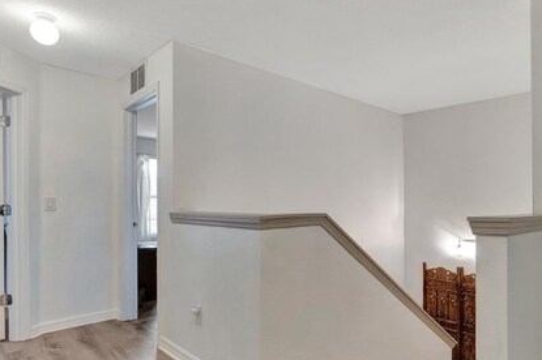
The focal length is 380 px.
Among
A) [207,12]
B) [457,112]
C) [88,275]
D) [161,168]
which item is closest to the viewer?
[207,12]

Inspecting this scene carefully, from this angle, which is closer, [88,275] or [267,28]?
[267,28]

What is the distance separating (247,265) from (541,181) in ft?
5.38

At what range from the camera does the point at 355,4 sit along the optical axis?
2311 mm

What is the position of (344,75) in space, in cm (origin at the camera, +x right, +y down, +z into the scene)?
(72, -100, 361)

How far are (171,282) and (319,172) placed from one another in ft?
6.30

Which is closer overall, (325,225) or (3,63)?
(325,225)

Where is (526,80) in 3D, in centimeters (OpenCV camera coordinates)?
(256, -100, 351)

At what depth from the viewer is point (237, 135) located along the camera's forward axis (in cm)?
334

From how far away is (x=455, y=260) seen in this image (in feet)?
14.6

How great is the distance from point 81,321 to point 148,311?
0.67 meters

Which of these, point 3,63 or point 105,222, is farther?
point 105,222

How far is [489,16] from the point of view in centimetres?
233

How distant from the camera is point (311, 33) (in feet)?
9.01

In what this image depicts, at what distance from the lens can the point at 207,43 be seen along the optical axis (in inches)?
119

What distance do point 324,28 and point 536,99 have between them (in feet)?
4.70

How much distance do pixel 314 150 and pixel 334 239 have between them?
6.11 feet

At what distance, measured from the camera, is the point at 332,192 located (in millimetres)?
4190

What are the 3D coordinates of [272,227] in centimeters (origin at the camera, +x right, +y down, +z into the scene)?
(2, 25, 195)

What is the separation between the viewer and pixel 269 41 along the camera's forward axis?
2927 millimetres

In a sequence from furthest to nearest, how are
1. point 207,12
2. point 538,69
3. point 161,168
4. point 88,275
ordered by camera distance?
point 88,275
point 161,168
point 207,12
point 538,69

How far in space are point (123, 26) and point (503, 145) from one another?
3931 mm

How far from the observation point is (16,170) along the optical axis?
3.34 m
